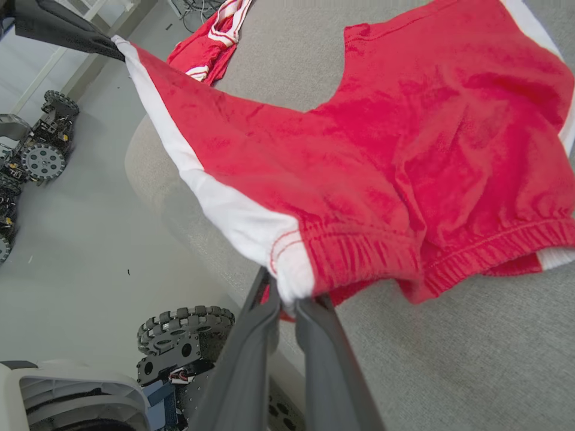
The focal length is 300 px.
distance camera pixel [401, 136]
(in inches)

It's 9 inches away.

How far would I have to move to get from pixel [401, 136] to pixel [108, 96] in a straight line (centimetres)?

About 218 centimetres apart.

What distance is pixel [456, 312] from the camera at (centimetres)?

Around 19 centimetres.

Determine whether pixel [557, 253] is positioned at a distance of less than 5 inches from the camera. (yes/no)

no

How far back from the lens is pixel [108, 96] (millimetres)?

Roughly 1867 millimetres.

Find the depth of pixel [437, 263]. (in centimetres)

It's about 17 centimetres away.

